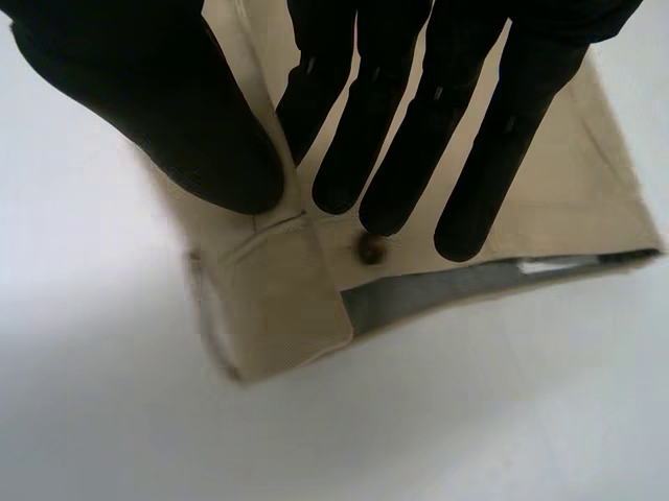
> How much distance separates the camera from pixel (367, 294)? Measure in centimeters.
29.8 centimeters.
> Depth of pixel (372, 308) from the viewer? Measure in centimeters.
29.7 centimeters.
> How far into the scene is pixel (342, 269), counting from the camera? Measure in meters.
0.297 meters.
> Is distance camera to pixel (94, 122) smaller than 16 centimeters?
No.
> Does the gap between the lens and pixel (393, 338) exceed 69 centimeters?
No.
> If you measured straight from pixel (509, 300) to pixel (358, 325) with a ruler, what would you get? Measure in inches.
4.8 inches.
